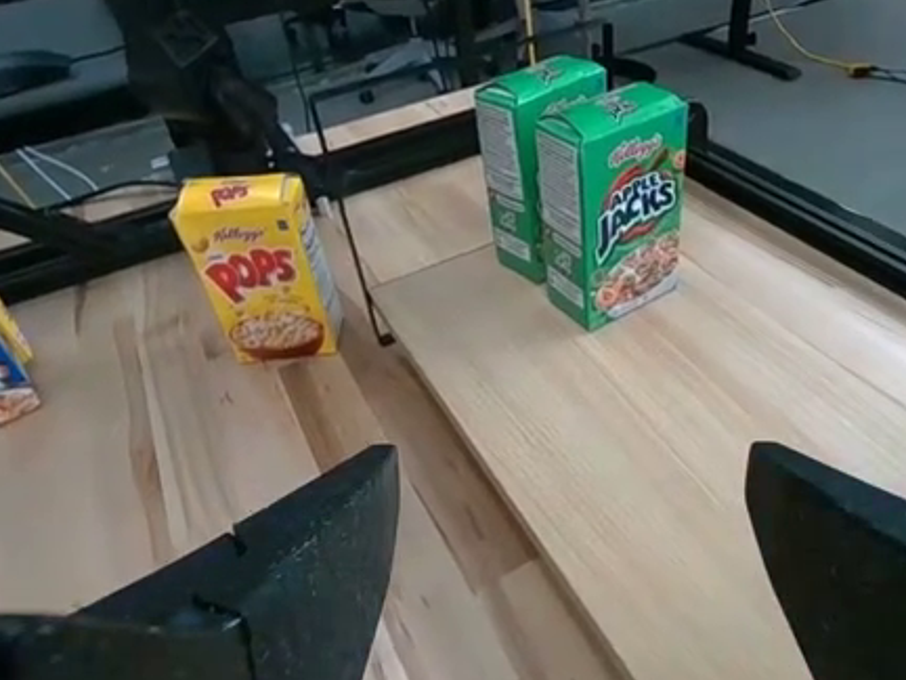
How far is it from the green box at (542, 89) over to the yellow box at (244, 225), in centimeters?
~20.1 centimeters.
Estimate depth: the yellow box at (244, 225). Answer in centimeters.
~42.6 centimeters.
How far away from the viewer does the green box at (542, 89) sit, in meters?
~0.391 meters.
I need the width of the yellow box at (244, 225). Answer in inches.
~3.2 inches.
